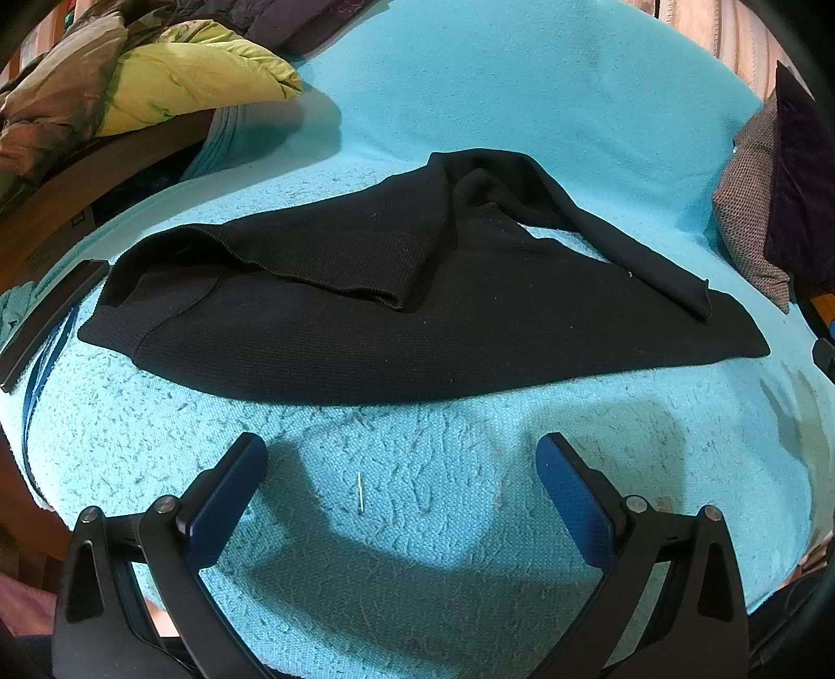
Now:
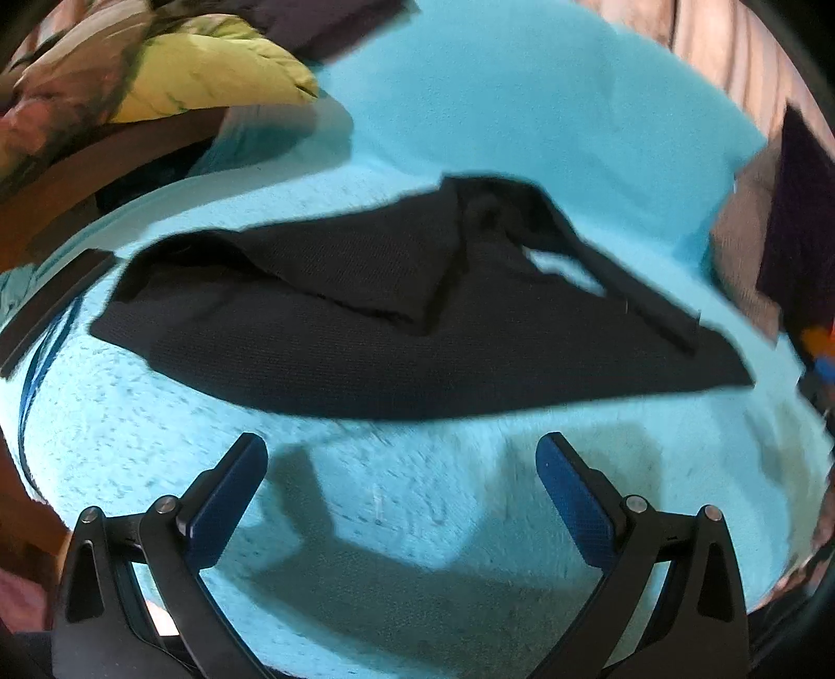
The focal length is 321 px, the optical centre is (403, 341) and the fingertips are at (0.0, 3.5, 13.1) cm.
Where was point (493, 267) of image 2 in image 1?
[485, 242]
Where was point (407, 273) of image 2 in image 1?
[393, 253]
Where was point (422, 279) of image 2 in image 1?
[407, 257]
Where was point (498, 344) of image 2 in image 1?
[491, 320]
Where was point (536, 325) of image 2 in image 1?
[532, 299]
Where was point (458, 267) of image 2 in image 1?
[447, 244]
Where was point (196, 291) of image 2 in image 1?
[189, 289]
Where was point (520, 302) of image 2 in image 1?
[515, 276]
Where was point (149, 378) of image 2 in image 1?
[138, 378]
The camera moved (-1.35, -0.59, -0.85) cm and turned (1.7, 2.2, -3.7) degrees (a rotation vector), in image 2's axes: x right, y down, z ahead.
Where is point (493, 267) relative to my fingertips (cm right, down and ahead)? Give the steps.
Match in image 1: (485, 242)
Lens distortion: small
Corrected for the turn = (485, 242) rotated by (-1.7, -2.2, 3.7) degrees = (477, 258)
Parallax in x = 477 - 493 = -16 px
Pixels from centre = 477 - 403 = 74 px
Depth = (focal length * move right - pixels from centre * move ahead) / parallax = (321 * (-1.35) - 74 * (-0.85)) / (-16) = (-433.35 - (-62.9)) / (-16) = -370.45 / (-16) = 23.2 cm
Right of the camera: about 6.8 cm
Down from the camera: about -5.6 cm
Offset = (right, down, depth) - fingertips = (6.8, -5.6, 23.2) - (0.0, 3.5, 13.1) = (6.8, -9.1, 10.1) cm
Between the fingers? no
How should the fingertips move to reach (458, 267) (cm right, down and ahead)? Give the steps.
Match in image 1: (447, 244)
Lens distortion: small
Corrected for the turn = (447, 244) rotated by (-1.7, -2.2, 3.7) degrees = (440, 257)
Parallax in x = 440 - 458 = -18 px
Pixels from centre = 440 - 403 = 37 px
Depth = (focal length * move right - pixels from centre * move ahead) / parallax = (321 * (-1.35) - 37 * (-0.85)) / (-18) = (-433.35 - (-31.45)) / (-18) = -401.9 / (-18) = 22.3 cm
Right of the camera: about 4.0 cm
Down from the camera: about -5.3 cm
Offset = (right, down, depth) - fingertips = (4.0, -5.3, 22.3) - (0.0, 3.5, 13.1) = (4.0, -8.8, 9.2) cm
Between the fingers? no
